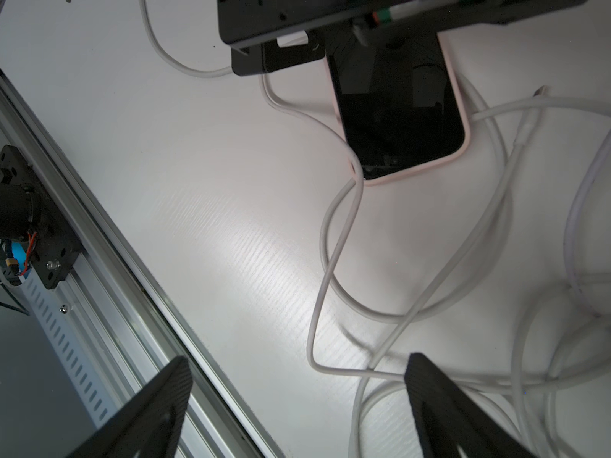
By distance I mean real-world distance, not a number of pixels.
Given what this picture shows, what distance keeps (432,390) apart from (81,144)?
408 millimetres

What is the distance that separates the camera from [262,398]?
0.722 feet

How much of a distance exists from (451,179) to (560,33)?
0.100 metres

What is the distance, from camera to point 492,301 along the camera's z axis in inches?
6.59

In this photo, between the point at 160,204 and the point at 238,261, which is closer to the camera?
the point at 238,261

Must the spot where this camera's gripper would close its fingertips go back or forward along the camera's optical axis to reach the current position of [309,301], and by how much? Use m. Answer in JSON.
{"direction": "forward", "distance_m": 0.112}

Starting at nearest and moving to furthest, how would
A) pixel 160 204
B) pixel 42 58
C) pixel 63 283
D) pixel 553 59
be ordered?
pixel 553 59 → pixel 160 204 → pixel 63 283 → pixel 42 58

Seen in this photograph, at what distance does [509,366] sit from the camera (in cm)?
16.4

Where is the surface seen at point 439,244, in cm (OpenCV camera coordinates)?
(9.1, 0.9, 17.8)

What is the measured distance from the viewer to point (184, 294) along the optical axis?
0.250 m

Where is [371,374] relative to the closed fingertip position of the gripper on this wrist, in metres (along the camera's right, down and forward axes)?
(0.049, 0.050, 0.094)

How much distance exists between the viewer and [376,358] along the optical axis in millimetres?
190

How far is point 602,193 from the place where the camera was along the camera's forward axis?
0.151m

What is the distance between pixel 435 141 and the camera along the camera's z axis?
0.171 m

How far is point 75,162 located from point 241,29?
1.077 ft

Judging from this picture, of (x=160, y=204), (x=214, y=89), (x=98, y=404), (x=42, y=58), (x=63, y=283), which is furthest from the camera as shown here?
(x=42, y=58)

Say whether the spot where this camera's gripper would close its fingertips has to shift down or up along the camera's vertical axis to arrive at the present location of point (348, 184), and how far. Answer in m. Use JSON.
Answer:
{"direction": "up", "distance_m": 0.081}

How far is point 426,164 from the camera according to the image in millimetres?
173

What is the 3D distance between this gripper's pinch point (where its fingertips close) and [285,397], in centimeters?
14.3

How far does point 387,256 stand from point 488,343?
7.9 cm

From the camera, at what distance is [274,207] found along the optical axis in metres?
0.219

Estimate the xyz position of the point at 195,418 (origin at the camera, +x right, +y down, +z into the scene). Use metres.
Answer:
(-0.100, 0.159, 0.233)

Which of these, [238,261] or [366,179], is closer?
[366,179]

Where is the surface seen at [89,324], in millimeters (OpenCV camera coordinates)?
(-247, 101, 290)

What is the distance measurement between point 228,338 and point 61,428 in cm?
26.6

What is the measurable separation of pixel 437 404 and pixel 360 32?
0.123m

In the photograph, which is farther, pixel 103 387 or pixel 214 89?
pixel 103 387
